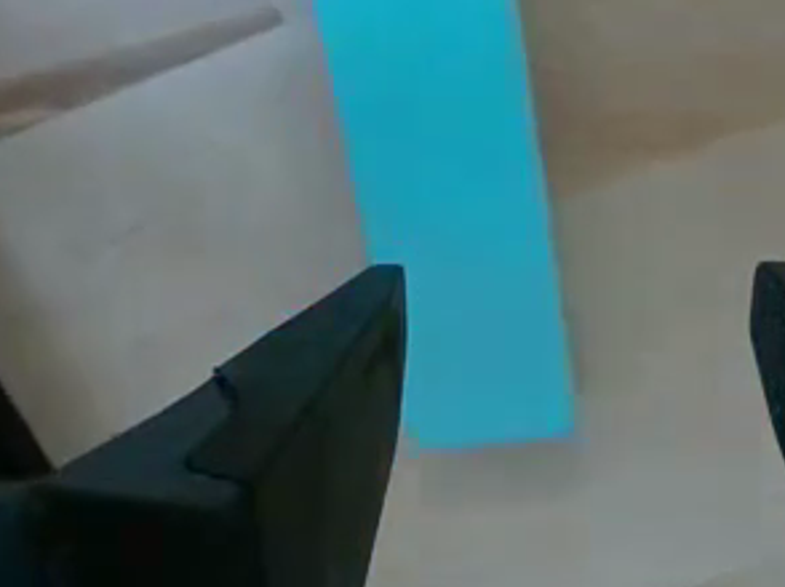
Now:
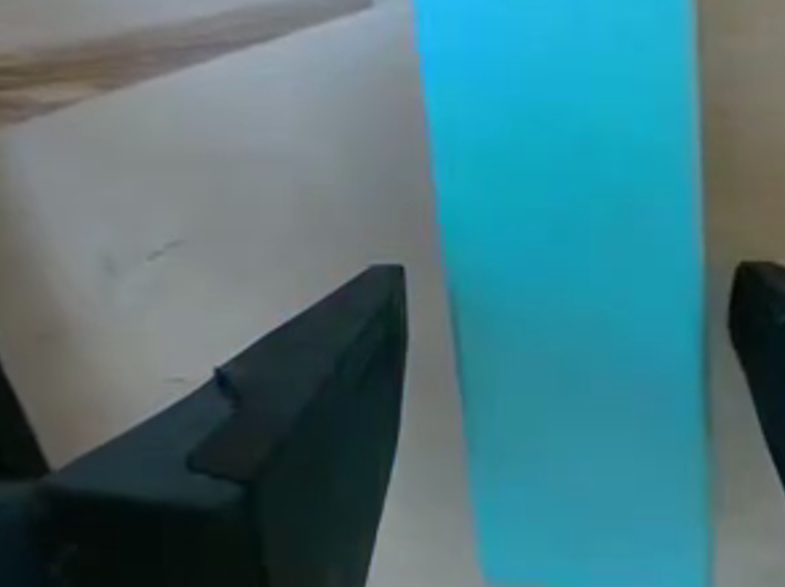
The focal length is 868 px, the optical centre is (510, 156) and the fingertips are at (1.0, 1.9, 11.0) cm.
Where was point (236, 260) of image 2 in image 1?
[187, 240]
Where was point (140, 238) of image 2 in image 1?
[99, 230]
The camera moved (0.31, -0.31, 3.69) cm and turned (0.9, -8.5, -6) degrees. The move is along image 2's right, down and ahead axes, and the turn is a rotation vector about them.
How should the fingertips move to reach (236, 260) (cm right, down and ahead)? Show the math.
Match in image 1: (187, 240)
Lens distortion: small
With the camera's turn undone = (187, 240) rotated by (-0.9, 8.5, 6) degrees = (319, 224)
Shift in x = 319 - 236 = 83 px
Pixels from centre = 319 - 510 = -191 px
Depth = (focal length * move right - pixels from centre * move ahead) / shift = (868 * 0.31 - (-191) * 3.69) / 83 = (269.08 - (-704.79)) / 83 = 973.87 / 83 = 11.7 cm
Right of the camera = (x - centre x) * depth / focal length = (236 - 510) * 11.7 / 868 = -3.7 cm
Down from the camera = (y - centre y) * depth / focal length = (260 - 156) * 11.7 / 868 = 1.4 cm
Offset = (right, down, depth) - fingertips = (-3.7, 1.4, 11.7) - (1.0, 1.9, 11.0) = (-4.7, -0.5, 0.7) cm
If I closed now, would that point be between the fingertips? maybe
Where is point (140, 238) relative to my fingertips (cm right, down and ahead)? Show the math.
Match in image 1: (99, 230)
Lens distortion: small
With the camera's turn undone = (99, 230) rotated by (-0.9, 8.5, 6) degrees = (241, 205)
Shift in x = 241 - 140 = 101 px
Pixels from centre = 241 - 510 = -269 px
Depth = (focal length * move right - pixels from centre * move ahead) / shift = (868 * 0.31 - (-269) * 3.69) / 101 = (269.08 - (-992.61)) / 101 = 1261.69 / 101 = 12.5 cm
Right of the camera = (x - centre x) * depth / focal length = (140 - 510) * 12.5 / 868 = -5.3 cm
Down from the camera = (y - centre y) * depth / focal length = (238 - 156) * 12.5 / 868 = 1.2 cm
Offset = (right, down, depth) - fingertips = (-5.3, 1.2, 12.5) - (1.0, 1.9, 11.0) = (-6.3, -0.7, 1.5) cm
If I closed now, would that point be between the fingertips? no
